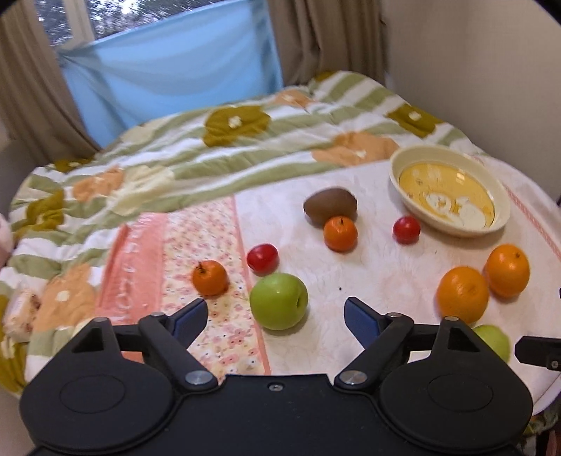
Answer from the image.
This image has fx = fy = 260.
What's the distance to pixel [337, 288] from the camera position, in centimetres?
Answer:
26.5 cm
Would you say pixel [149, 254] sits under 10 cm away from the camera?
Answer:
No
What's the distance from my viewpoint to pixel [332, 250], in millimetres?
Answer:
297 mm
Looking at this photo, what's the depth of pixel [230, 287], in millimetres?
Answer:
285 mm
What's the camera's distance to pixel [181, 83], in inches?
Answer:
46.1 in
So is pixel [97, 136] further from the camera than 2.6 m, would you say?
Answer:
No
